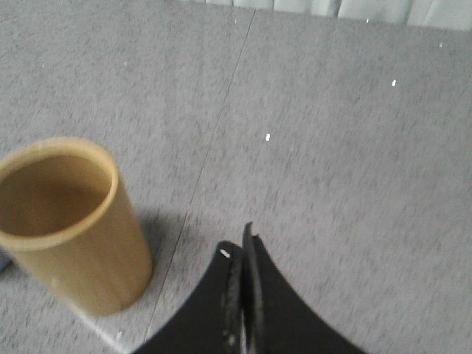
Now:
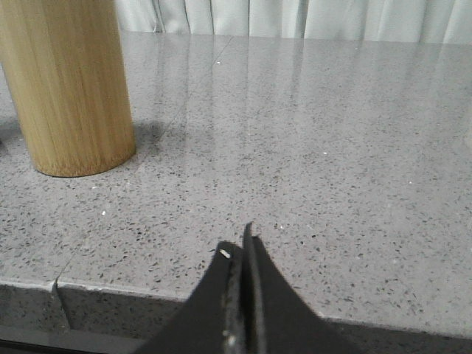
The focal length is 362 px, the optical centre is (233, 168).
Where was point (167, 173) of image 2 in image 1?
hidden
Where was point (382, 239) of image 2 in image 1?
out of view
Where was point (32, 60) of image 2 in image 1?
[50, 273]
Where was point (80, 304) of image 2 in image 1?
out of view
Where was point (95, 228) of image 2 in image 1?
out of view
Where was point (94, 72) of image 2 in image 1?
[111, 265]
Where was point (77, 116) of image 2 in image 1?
[97, 293]
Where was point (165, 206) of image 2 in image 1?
out of view
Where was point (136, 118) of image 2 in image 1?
[152, 204]
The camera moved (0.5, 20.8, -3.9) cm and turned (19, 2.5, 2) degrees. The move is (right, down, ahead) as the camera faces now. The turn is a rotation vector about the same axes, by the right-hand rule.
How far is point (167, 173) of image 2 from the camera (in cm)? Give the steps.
In image 1: hidden, so can't triangulate
Depth ≈ 28.0 cm
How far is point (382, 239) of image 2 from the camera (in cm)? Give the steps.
In image 1: out of view, so can't triangulate
Depth ≈ 21.9 cm
